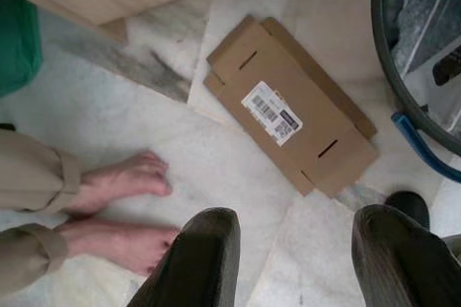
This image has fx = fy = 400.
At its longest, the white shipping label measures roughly 9.6 centimeters.
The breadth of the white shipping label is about 5.0 centimeters.
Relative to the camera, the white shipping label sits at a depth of 62.8 centimeters.
